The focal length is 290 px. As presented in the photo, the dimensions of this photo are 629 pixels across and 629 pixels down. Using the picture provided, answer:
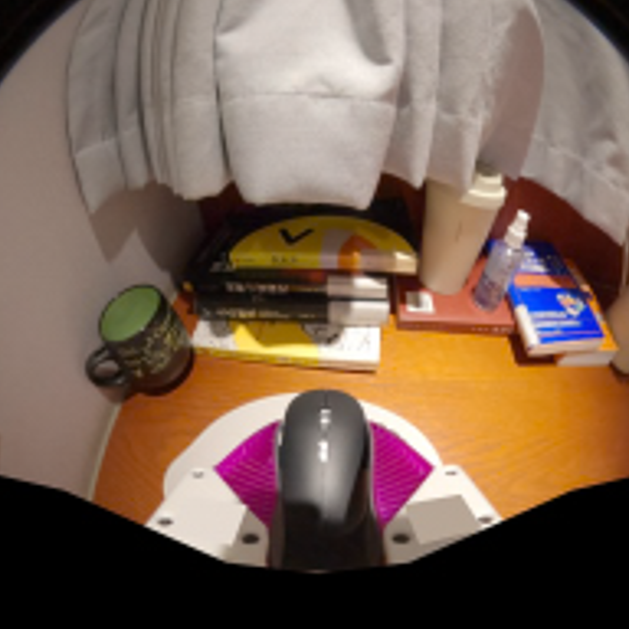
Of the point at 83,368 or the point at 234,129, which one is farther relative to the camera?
the point at 83,368

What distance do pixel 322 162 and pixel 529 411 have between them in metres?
0.328

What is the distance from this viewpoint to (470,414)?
0.842ft

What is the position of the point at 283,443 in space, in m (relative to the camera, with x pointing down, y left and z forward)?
(0.060, 0.015, 0.124)

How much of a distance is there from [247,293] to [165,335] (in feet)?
0.342

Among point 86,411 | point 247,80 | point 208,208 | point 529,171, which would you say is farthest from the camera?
point 208,208

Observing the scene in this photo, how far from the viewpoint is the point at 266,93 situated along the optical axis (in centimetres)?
12.3

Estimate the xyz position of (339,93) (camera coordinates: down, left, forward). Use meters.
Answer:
(-0.118, -0.013, 0.119)

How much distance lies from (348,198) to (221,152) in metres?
0.089

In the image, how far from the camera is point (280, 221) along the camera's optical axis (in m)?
0.360

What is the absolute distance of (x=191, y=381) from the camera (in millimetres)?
303

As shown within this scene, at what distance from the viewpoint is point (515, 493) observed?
18.5 centimetres

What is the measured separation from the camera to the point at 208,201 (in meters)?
0.425

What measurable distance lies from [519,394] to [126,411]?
18.37 inches

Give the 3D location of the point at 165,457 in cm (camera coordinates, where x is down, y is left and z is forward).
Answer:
(14.8, 15.5, 24.1)

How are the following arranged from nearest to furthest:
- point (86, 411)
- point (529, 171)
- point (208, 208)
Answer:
1. point (86, 411)
2. point (529, 171)
3. point (208, 208)

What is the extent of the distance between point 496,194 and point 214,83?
10.41 inches

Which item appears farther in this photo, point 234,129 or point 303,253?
point 303,253

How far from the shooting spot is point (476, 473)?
21.2cm

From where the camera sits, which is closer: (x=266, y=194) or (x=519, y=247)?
(x=266, y=194)

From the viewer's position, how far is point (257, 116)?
13.2cm

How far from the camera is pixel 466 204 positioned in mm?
236

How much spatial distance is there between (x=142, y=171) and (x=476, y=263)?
0.457m
